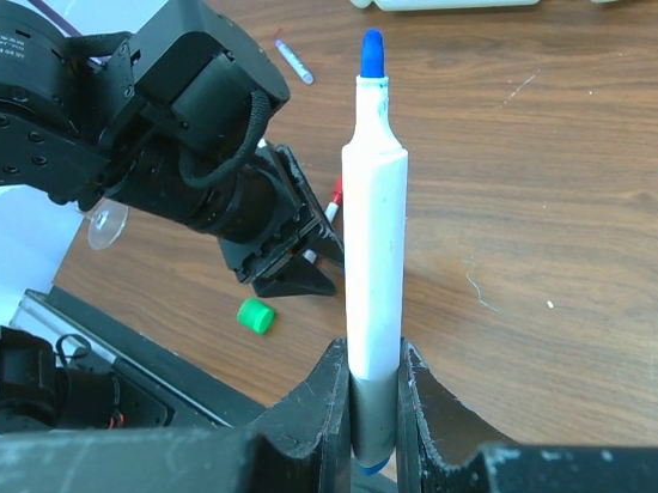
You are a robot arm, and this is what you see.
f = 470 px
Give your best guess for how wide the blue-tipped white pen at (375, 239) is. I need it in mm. 13 mm.
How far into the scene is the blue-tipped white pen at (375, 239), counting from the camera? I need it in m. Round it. 0.09 m.
